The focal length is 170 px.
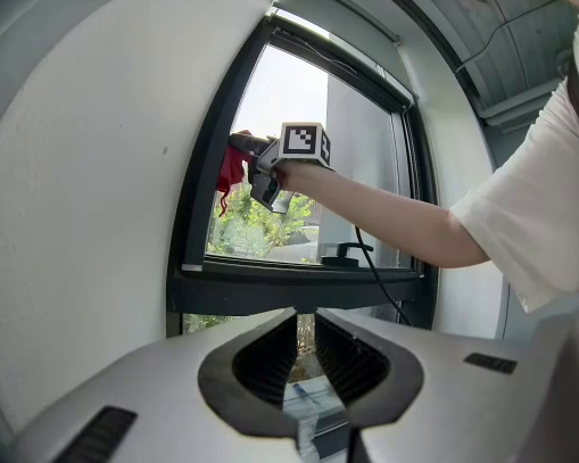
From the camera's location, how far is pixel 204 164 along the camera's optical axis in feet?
0.873

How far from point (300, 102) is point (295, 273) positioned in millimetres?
536

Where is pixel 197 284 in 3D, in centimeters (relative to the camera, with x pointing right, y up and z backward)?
(-15.2, -8.8, -26.3)

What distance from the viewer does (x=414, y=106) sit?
1.877ft

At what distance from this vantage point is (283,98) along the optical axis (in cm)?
46.0

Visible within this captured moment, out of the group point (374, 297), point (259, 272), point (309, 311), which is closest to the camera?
point (259, 272)

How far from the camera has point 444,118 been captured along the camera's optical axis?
18.52 inches

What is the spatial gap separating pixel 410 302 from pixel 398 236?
1.643 ft

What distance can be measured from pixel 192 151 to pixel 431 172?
77.1cm

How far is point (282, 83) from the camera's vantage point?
0.460 meters

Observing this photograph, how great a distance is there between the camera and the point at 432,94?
19.75 inches

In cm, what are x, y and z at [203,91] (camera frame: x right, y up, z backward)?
(-12.2, 18.8, -18.2)

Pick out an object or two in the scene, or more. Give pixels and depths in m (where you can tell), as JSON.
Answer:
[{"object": "window", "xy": [303, 322]}, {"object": "cloth", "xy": [230, 168], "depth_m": 0.324}]

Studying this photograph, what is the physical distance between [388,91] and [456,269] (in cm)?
76.4

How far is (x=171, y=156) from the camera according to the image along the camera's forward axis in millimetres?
156

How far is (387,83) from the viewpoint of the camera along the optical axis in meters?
0.511

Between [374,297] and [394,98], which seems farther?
[394,98]
